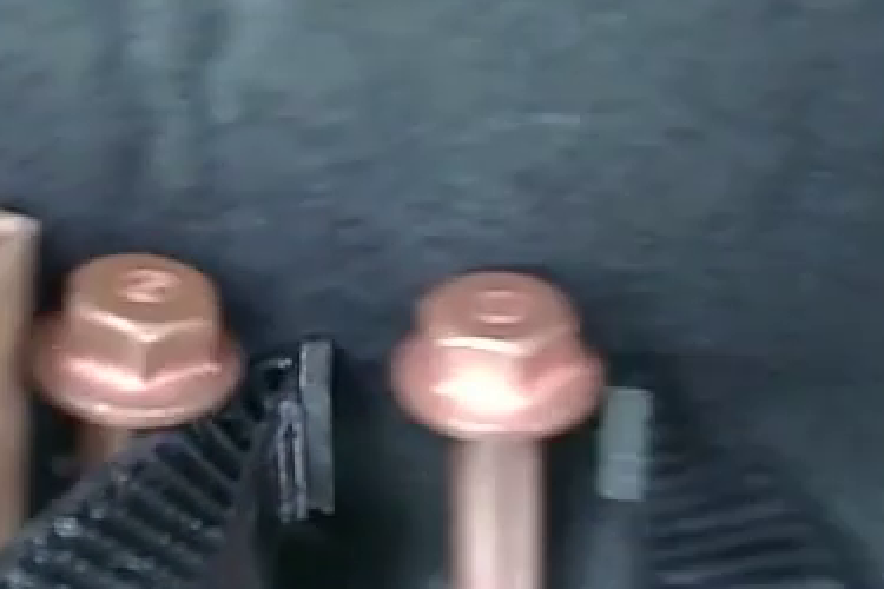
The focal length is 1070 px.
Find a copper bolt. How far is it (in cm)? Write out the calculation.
Location: (137, 352)
Edge pixels: (41, 385), (218, 307)
Span in the image = √((218 - 41)² + (385 - 307)²) = 193 px
True span ≈ 1.8 cm
Depth = focal length × true span / span in the image = 1070 × 1.8 / 193 = 10.0 cm
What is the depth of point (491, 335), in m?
0.10
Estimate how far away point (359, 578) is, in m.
0.12
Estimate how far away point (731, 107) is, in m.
0.10
